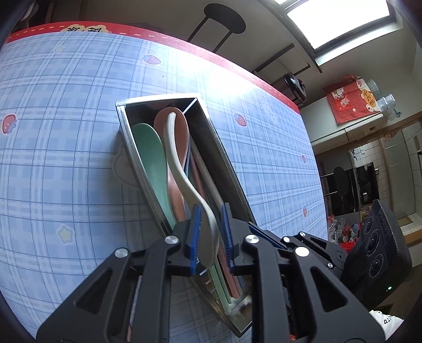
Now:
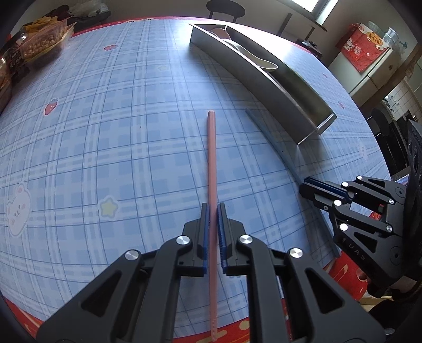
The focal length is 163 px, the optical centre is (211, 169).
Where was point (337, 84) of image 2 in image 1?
[312, 165]
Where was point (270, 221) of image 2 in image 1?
out of view
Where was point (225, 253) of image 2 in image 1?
on the gripper
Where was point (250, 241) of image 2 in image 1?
on the gripper
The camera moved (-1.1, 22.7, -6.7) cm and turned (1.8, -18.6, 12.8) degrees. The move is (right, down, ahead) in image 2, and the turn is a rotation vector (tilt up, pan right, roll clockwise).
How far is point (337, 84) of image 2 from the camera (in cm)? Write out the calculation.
Same point in image 1: (312, 165)
Lens distortion: too large to triangulate
Estimated depth ~ 40.1 cm
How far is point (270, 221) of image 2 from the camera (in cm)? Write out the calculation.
Same point in image 1: out of view, so can't triangulate
Estimated depth ~ 14.0 cm
